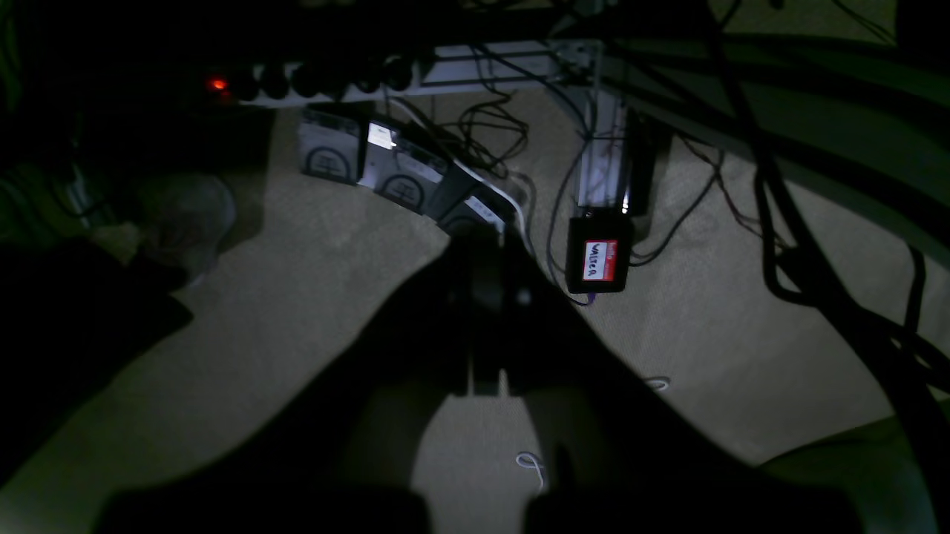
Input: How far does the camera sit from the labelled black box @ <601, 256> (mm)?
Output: Roughly 624 millimetres
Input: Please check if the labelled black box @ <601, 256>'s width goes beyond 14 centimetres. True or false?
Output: False
